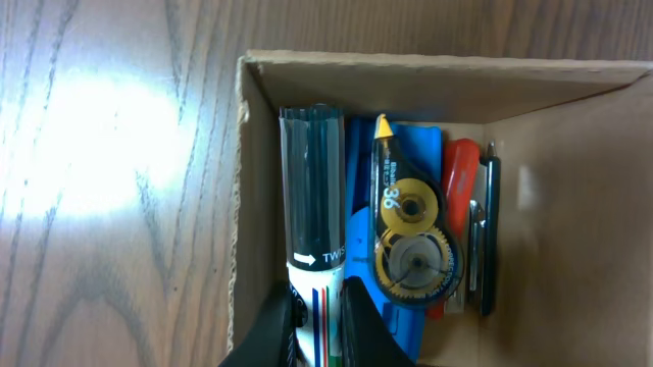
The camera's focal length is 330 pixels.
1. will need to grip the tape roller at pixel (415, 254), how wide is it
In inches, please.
1.5 inches
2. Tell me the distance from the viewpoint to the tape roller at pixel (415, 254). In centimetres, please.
16.4 centimetres
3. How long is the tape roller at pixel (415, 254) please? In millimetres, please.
83 millimetres
